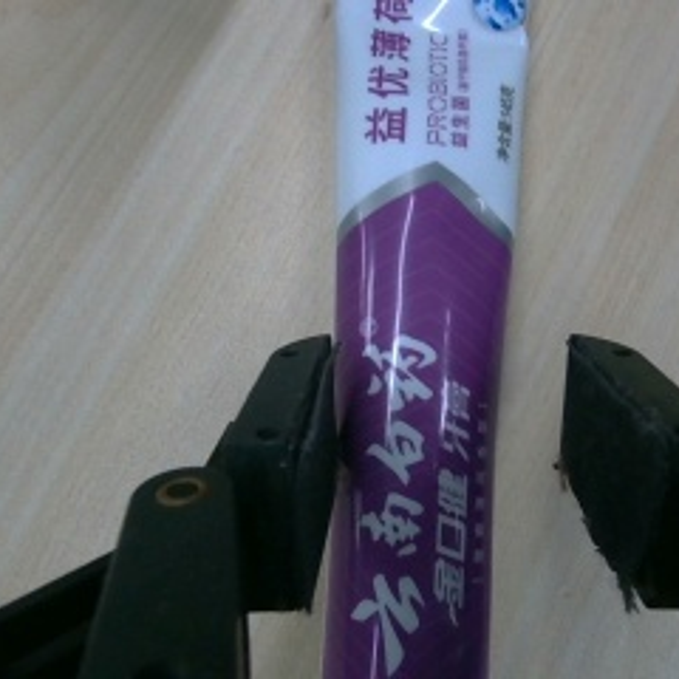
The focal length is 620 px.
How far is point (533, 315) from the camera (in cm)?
13.3
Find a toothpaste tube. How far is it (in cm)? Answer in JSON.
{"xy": [431, 52], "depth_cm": 12.3}
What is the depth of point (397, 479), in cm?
8.7
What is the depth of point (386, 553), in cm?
8.4
